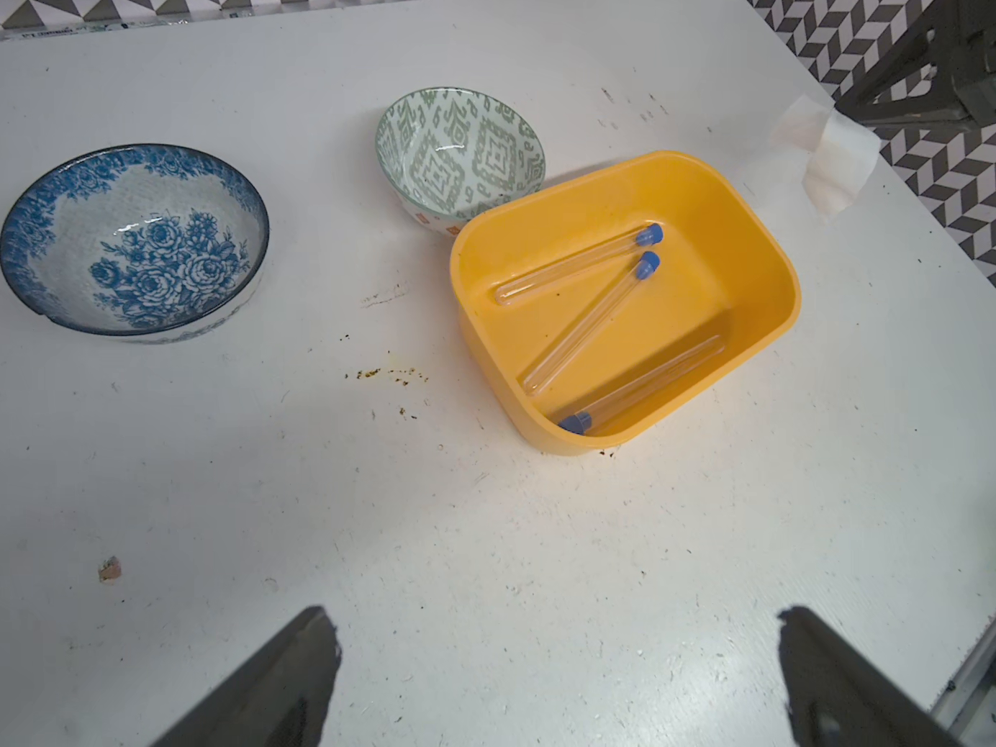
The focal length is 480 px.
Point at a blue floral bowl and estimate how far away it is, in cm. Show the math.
Location: (136, 232)
Endpoints: (119, 336), (148, 145)
Size in pixels = sqrt((148 - 119)**2 + (336 - 145)**2) = 193 px
Real size ~ 11.1 cm
Distance from the camera = focal length * real size / size in pixels = 480 * 11.1 / 193 = 27.6 cm
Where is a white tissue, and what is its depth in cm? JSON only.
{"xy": [841, 145], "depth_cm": 34.1}
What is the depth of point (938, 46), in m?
0.281
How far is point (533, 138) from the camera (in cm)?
37.3
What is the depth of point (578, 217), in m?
0.389
